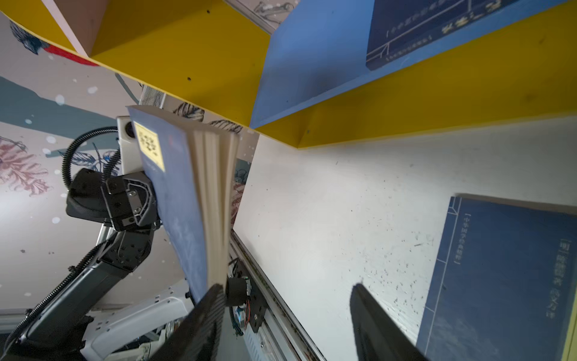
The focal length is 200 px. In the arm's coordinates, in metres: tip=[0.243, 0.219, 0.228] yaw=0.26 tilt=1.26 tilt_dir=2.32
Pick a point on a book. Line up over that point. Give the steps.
Book: pixel (499, 303)
Spot straight below the gripper: (459, 298)
Gap right in the image ~ 0.029 m
Gap up in the image ~ -0.005 m
Image right, in the arm's axes = (cos(yaw), sin(yaw)) = (cos(0.26), sin(0.26)) = (0.966, 0.257)
Image up, in the arm's axes = (-sin(yaw), cos(yaw)) = (-0.257, 0.966)
Move = gap right * image right + gap up * image up = 0.029 * (0.966, 0.257) + (-0.005) * (-0.257, 0.966) = (0.029, 0.003) m
Target = tip + move = (0.243, 0.219) + (0.029, 0.003) = (0.272, 0.222) m
Length of the move = sqrt(0.029**2 + 0.003**2) = 0.029 m
Lined up before the move (within 0.02 m)? 0.029 >= 0.02, so no
